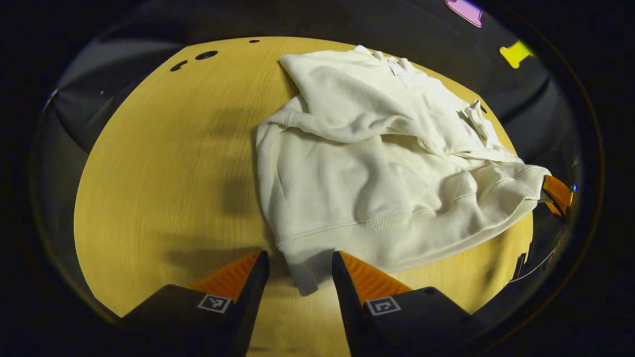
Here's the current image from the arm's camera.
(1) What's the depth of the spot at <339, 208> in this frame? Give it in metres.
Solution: About 0.158 metres.
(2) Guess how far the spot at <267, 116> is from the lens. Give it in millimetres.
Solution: 208 millimetres from the camera.
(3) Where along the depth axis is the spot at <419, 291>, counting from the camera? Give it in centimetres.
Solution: Estimated at 6.5 centimetres.
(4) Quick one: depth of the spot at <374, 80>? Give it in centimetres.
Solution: The spot at <374, 80> sits about 26.3 centimetres away.
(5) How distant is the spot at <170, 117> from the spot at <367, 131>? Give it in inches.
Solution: Roughly 10.6 inches in a straight line.
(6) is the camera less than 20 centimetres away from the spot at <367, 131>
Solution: Yes
